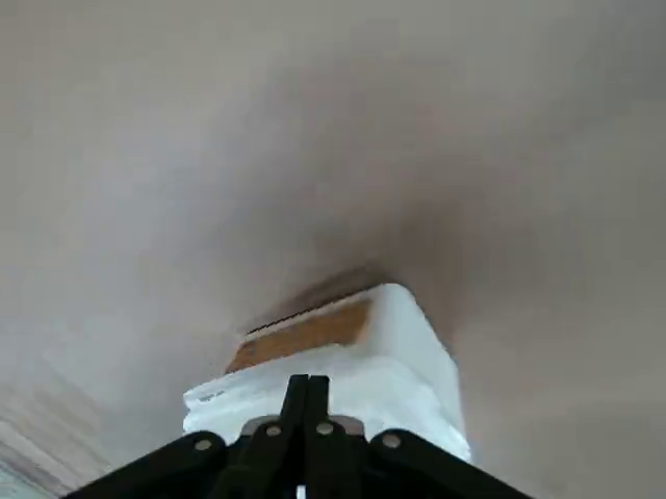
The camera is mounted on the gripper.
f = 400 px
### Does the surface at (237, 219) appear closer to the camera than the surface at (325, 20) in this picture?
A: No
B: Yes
A: No

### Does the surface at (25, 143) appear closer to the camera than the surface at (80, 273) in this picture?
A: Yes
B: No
A: Yes

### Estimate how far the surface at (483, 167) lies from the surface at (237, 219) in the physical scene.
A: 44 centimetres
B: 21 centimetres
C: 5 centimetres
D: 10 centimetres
B: 21 centimetres

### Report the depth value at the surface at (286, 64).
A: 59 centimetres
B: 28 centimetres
B: 28 centimetres

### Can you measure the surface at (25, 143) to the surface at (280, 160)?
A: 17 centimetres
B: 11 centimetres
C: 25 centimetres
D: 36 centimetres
C: 25 centimetres

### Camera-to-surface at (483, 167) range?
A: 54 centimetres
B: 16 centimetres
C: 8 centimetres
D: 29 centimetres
D: 29 centimetres

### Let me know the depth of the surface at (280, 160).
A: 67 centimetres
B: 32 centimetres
B: 32 centimetres

